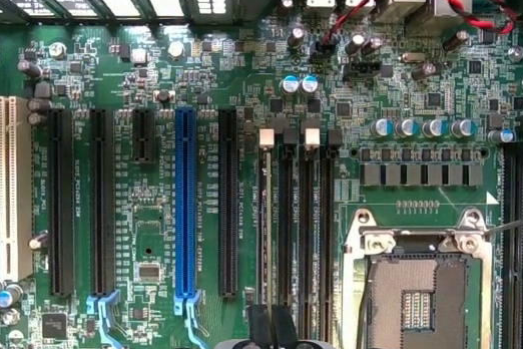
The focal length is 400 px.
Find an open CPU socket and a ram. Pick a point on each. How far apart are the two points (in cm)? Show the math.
Open CPU socket: pixel (420, 301), depth ≈ 19.8 cm
Ram: pixel (265, 227), depth ≈ 19.7 cm
Gap in the image plane ≈ 8.8 cm
Depth gap = 19.8 − 19.7 = 0.1 cm
Straight-line distance = √(gap in the image plane² + depth gap²) = √(8.8² + 0.1²) = 8.8 cm
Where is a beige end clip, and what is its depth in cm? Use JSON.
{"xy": [267, 137], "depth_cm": 17.8}
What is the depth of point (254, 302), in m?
0.198
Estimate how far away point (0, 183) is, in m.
0.181
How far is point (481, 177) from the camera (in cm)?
19.4
